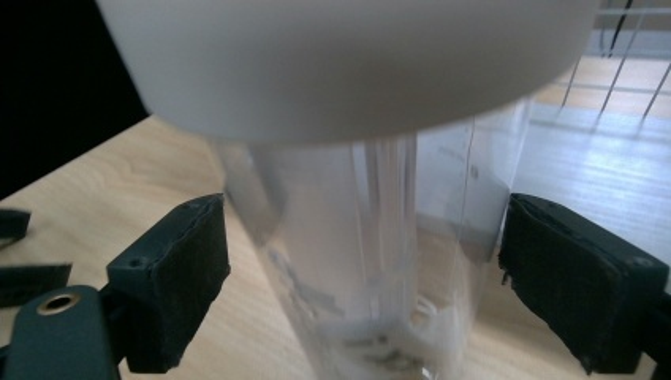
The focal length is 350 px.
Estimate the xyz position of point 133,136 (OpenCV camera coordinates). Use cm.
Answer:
(-22.3, -5.8, 37.9)

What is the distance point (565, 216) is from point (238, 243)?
19.5 cm

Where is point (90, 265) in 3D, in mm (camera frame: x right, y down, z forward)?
(-172, 53, 241)

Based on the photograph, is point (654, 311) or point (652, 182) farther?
point (652, 182)

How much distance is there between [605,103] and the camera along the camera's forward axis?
279 mm

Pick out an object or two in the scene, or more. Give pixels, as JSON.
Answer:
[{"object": "clear cup", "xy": [372, 262]}]

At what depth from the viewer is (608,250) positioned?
64 millimetres

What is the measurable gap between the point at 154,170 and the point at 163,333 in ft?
0.961

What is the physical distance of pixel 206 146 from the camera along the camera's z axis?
33.4 cm

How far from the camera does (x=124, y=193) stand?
30.1cm

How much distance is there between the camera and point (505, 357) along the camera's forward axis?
154 mm

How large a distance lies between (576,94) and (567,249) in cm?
30.0

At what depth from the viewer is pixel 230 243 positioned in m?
0.233

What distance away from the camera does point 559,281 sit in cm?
7.3

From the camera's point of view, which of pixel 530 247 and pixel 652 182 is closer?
pixel 530 247

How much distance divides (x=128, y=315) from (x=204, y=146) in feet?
0.968

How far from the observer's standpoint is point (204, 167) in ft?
1.023

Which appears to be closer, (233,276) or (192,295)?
(192,295)
